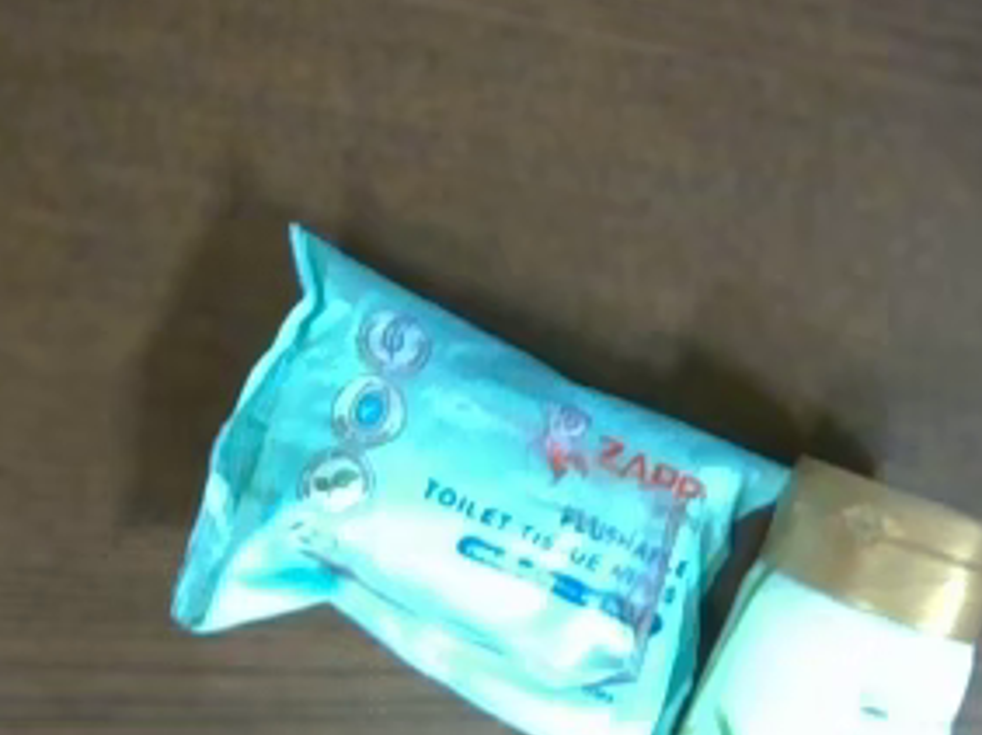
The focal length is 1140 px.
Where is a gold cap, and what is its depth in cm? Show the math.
Pixel: (865, 541)
Edge pixels: (865, 606), (907, 495)
Size in pixels = √((907 − 865)² + (606 − 495)²) = 119 px
True size ≈ 2.5 cm
Depth = focal length × true size ÷ size in pixels = 1140 × 2.5 ÷ 119 = 23.9 cm
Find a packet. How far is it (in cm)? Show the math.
Pixel: (447, 492)
Edge pixels: (231, 422), (694, 625)
Size in pixels = √((694 − 231)² + (625 − 422)²) = 506 px
True size ≈ 10.4 cm
Depth = focal length × true size ÷ size in pixels = 1140 × 10.4 ÷ 506 = 23.4 cm
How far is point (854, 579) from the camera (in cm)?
23.2
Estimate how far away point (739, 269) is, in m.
0.263
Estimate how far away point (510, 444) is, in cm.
22.5
